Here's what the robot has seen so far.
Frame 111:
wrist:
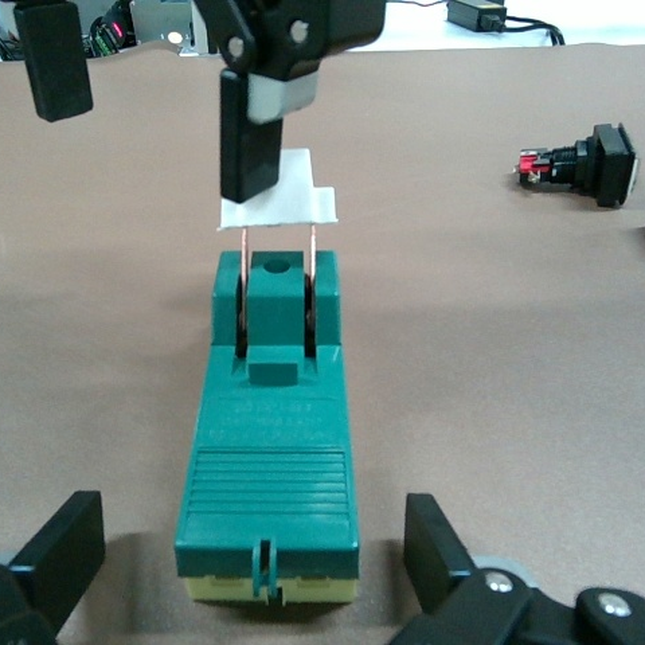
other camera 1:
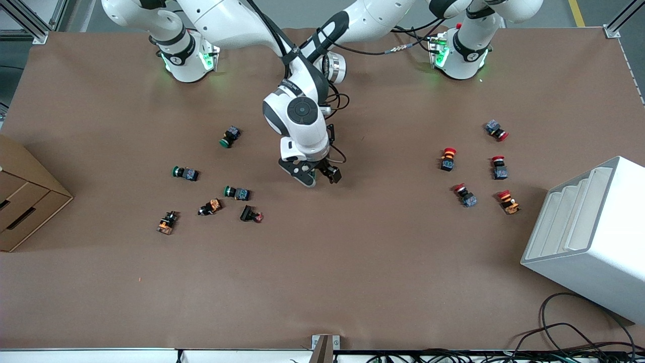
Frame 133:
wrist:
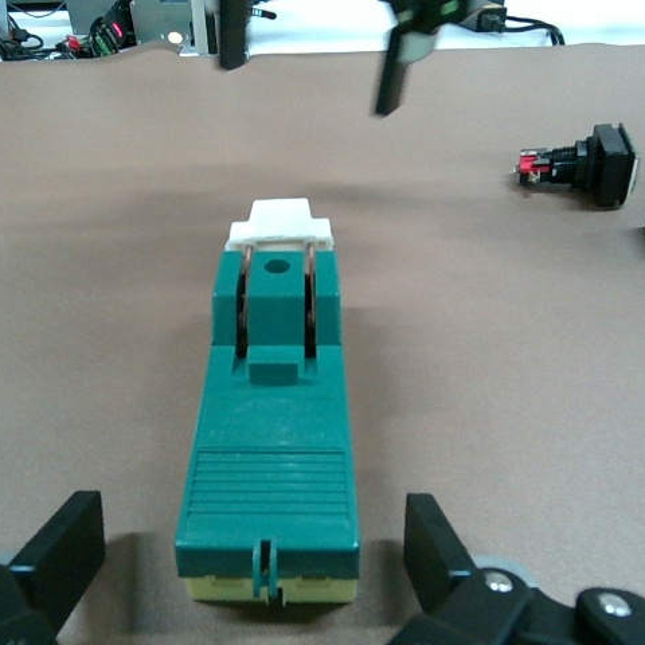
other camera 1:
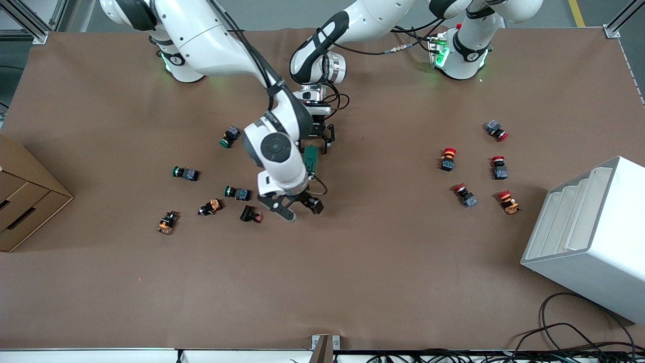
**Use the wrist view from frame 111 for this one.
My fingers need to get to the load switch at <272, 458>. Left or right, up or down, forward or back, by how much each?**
6 mm right, then 30 mm up, then 25 mm back

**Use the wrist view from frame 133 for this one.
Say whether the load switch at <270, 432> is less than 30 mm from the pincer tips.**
no

